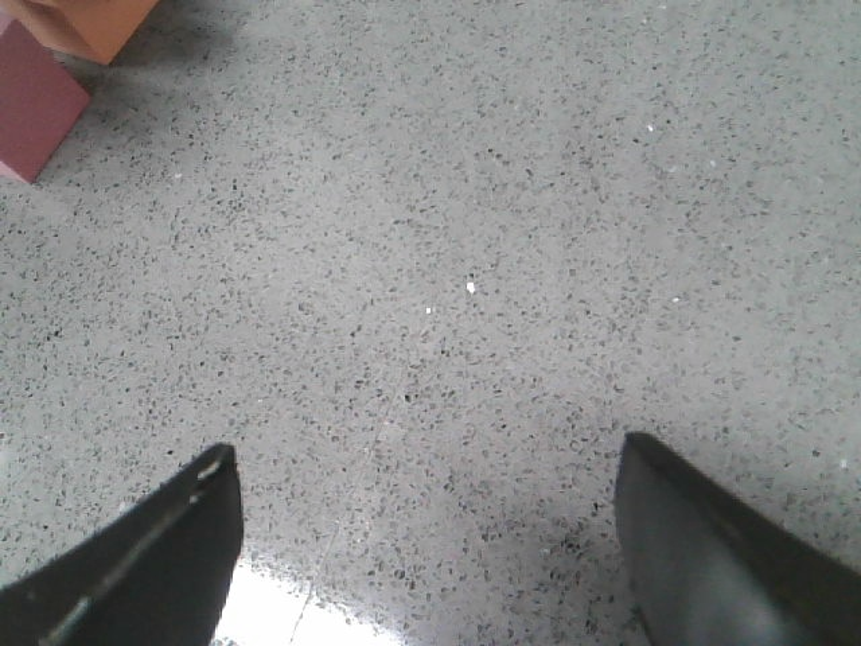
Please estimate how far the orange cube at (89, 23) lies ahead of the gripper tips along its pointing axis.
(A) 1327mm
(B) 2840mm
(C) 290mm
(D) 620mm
C
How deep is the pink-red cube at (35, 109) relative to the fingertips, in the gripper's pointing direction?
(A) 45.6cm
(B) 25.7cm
B
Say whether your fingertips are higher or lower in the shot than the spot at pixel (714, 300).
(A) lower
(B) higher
A
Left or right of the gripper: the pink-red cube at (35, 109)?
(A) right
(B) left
B
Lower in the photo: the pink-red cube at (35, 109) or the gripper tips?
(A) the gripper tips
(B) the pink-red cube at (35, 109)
A
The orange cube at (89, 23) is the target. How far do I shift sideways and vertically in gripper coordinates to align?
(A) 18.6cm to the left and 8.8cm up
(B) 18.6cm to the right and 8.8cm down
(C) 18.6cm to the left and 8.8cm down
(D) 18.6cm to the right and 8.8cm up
A
